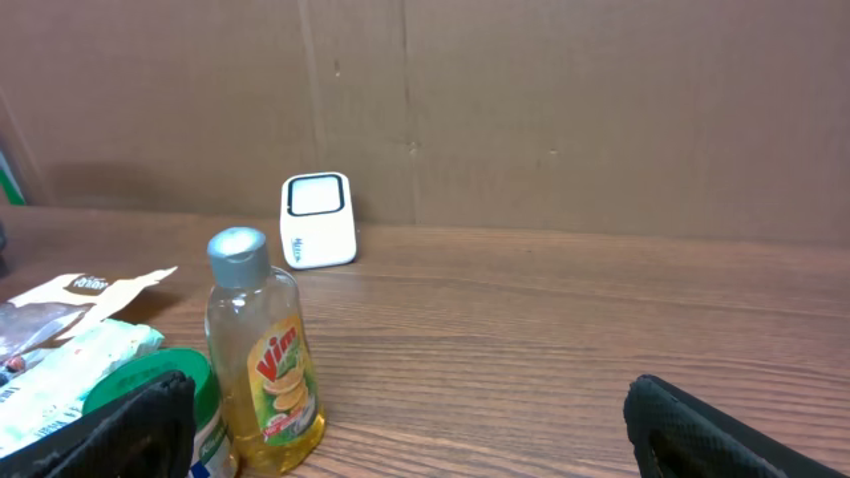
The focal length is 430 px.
[request] To aim at the yellow bottle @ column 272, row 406, where should the TCP go, across and up or down (metres)?
[reply] Left: 0.092 m / down: 0.134 m
[request] What is the remaining forward travel for the fingers to reach the yellow bottle (metres)?
[reply] About 0.124 m
